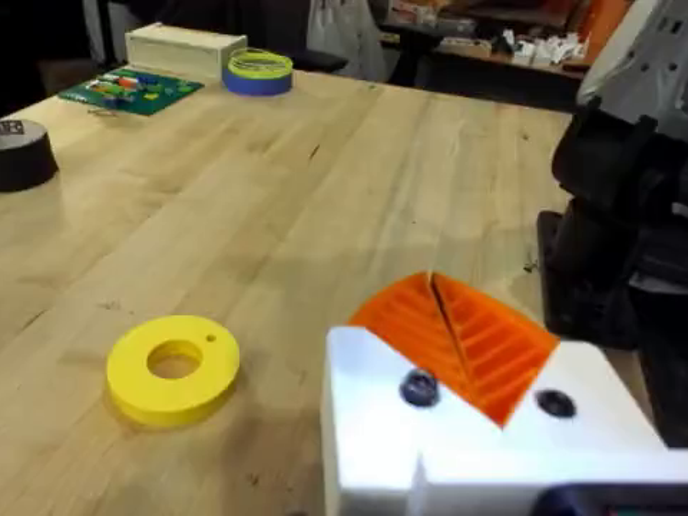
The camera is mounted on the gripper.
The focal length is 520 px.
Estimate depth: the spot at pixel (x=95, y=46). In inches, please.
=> ~95.5 inches
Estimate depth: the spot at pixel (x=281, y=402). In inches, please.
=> ~13.7 inches
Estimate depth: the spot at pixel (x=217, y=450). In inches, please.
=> ~12.3 inches
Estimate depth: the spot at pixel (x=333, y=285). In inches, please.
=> ~18.1 inches
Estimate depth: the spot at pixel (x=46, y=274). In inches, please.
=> ~16.9 inches
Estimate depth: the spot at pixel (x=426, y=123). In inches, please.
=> ~31.8 inches
